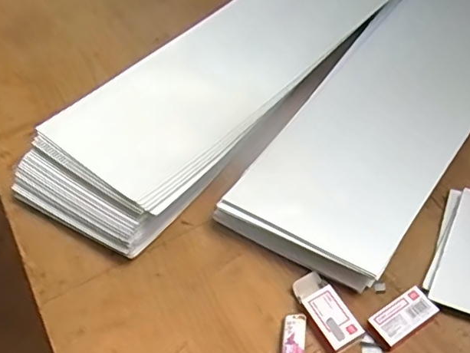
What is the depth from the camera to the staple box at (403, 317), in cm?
55.4
